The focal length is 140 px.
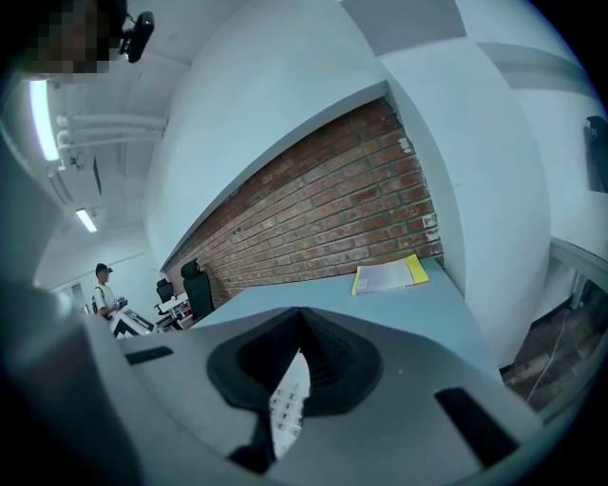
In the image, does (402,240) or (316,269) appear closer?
(402,240)

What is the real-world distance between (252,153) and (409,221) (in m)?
0.740

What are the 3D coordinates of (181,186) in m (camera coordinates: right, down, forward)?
(-1.072, -0.468, 1.017)

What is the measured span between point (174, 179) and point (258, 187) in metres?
1.114

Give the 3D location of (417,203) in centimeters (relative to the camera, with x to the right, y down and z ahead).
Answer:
(44.5, -13.6, 45.7)

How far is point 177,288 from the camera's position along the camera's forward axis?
108.54 inches

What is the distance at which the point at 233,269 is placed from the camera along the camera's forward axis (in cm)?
113.8

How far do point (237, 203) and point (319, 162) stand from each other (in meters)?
0.613

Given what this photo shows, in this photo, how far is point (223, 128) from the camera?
2.045ft

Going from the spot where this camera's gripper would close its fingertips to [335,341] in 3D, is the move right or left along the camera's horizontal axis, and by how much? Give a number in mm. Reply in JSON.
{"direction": "right", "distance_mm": 24}

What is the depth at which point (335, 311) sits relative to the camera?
17.43 inches

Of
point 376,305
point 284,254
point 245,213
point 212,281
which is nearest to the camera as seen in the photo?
point 376,305

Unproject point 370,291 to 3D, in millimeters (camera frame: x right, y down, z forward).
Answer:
(238, 183, 449)

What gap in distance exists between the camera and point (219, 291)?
1420mm

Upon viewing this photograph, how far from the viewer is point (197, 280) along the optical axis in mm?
1241

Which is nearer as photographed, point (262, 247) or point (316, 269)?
point (316, 269)

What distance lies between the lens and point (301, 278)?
812 millimetres

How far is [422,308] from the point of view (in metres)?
0.285

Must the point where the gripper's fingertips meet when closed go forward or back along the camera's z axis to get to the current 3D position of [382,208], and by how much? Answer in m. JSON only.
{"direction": "forward", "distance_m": 0.422}

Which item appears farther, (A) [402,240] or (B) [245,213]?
(B) [245,213]

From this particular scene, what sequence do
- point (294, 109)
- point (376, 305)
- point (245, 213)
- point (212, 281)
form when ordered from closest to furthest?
point (376, 305)
point (294, 109)
point (245, 213)
point (212, 281)

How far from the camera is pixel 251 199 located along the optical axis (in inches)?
32.93

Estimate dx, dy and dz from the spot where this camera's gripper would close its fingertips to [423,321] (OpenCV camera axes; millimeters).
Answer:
(292, 141, 143)

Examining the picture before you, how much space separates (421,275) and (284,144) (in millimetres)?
726

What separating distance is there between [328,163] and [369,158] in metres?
0.173

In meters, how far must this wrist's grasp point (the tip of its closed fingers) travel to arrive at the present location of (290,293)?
0.659

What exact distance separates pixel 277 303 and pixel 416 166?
83.8 cm
